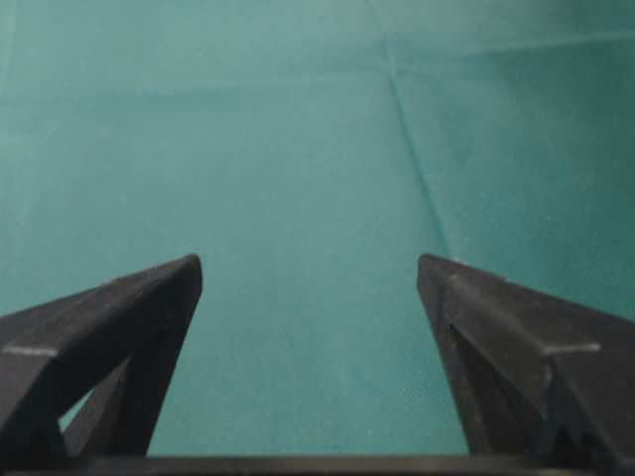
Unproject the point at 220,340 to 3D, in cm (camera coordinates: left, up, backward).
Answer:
(4.1, -4.2, -28.9)

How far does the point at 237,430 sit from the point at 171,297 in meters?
0.147

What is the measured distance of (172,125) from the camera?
14.76 inches

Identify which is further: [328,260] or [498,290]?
[328,260]

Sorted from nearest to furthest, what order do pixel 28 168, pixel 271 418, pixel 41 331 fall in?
pixel 41 331
pixel 271 418
pixel 28 168

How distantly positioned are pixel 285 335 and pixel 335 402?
3.9 centimetres

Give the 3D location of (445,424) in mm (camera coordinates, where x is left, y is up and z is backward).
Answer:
(-53, -71, -259)

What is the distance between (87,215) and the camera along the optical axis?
0.337 meters

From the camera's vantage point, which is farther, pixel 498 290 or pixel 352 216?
pixel 352 216

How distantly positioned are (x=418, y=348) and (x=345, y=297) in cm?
4.2

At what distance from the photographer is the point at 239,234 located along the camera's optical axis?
32.4 cm

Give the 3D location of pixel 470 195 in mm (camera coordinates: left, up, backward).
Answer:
(-80, 26, -329)

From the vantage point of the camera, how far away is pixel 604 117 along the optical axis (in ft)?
1.179

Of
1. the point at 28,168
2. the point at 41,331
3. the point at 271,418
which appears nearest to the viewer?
the point at 41,331

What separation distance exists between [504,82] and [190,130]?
0.618 feet

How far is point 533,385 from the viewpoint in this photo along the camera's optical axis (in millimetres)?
90

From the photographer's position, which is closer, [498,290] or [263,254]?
[498,290]

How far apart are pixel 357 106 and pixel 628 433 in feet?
1.067

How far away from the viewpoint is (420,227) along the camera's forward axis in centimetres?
31.9

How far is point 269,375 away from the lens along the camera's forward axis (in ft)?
0.909

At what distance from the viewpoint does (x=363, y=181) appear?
34.3cm

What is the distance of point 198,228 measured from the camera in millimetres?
327

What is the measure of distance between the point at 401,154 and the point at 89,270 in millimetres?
173
